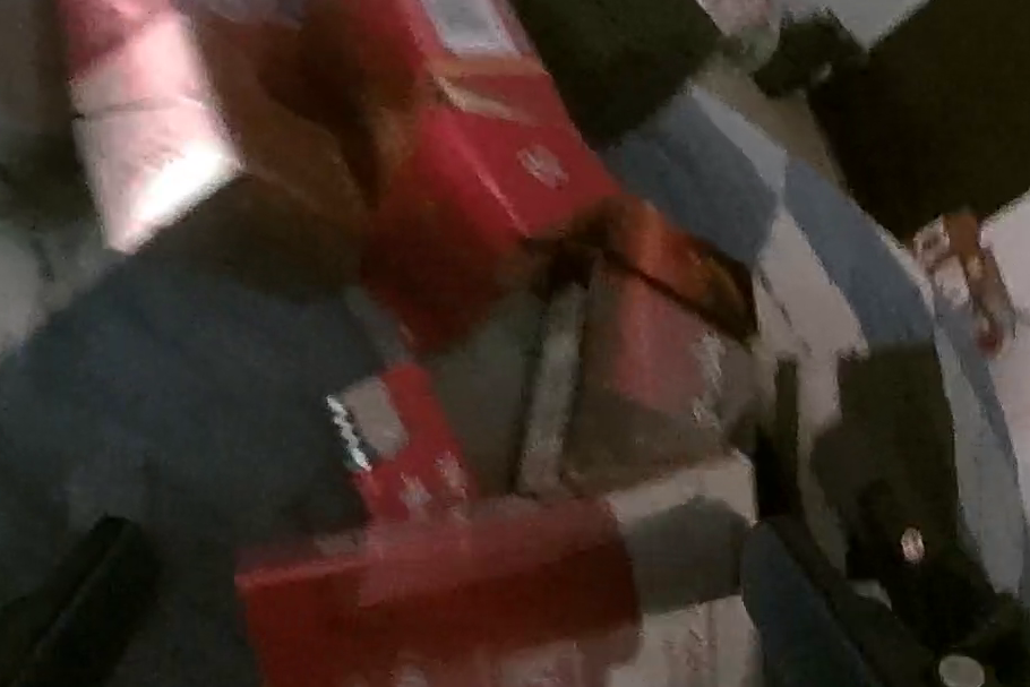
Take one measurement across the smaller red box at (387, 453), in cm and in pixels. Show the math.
Actual size ≈ 2.3 cm
Edge pixels: (350, 470), (449, 427)
Size in the image = sqrt((449 - 350)^2 + (470 - 427)^2) = 108 px
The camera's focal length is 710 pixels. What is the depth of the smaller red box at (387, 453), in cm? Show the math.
Distance = focal length * actual size / size in the image = 710 * 2.3 / 108 = 15.1 cm
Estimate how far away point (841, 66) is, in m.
2.122
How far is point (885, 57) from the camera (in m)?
2.000
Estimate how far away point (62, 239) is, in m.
0.135
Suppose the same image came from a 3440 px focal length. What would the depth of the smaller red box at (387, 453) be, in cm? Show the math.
Distance = focal length * actual size / size in the image = 3440 * 2.3 / 108 = 73.3 cm
